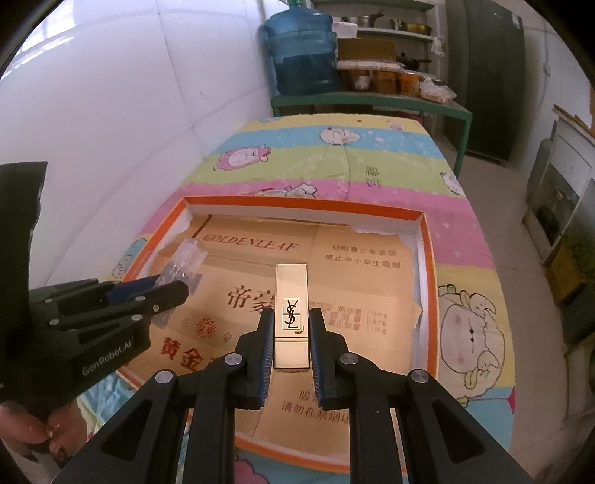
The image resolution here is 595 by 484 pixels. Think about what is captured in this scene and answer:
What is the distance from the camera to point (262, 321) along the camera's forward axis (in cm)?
10.4

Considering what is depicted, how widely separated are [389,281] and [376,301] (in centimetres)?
2.5

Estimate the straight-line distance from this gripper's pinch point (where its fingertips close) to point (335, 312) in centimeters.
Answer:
6.4

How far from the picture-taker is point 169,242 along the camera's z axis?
26.9 cm

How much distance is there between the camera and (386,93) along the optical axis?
0.69 metres

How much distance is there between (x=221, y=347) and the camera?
177 mm

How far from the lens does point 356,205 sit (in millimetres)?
227

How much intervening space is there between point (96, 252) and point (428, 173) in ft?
1.73

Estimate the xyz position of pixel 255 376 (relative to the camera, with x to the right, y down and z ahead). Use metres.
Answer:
(-0.013, 0.043, 0.072)

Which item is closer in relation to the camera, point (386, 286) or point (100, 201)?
point (386, 286)

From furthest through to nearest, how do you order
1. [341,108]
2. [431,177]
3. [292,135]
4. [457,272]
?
1. [341,108]
2. [292,135]
3. [431,177]
4. [457,272]

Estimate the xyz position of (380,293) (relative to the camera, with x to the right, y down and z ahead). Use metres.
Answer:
(0.076, 0.034, 0.188)

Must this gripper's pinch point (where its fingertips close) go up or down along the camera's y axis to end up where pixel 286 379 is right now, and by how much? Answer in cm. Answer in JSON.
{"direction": "down", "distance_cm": 5.7}

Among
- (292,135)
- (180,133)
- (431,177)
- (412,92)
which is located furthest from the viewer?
(412,92)

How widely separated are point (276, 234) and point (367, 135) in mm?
332

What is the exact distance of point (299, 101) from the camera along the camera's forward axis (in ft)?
2.46

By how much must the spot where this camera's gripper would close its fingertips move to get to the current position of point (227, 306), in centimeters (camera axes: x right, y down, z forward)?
(-6.1, 1.1, 7.1)

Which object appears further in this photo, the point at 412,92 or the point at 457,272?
the point at 412,92

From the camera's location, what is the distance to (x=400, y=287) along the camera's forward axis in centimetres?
18.8

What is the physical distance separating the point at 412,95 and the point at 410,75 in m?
0.09

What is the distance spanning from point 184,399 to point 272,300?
0.14 m

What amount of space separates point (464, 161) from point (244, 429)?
198.8cm

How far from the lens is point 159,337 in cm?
18.9

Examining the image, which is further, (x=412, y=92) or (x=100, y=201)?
(x=412, y=92)

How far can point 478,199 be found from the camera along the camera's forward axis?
101.2 cm

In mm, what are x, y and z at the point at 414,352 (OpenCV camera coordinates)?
(95, 76, 150)

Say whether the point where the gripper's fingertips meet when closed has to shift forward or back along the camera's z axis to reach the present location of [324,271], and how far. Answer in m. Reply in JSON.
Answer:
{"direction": "forward", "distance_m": 0.082}
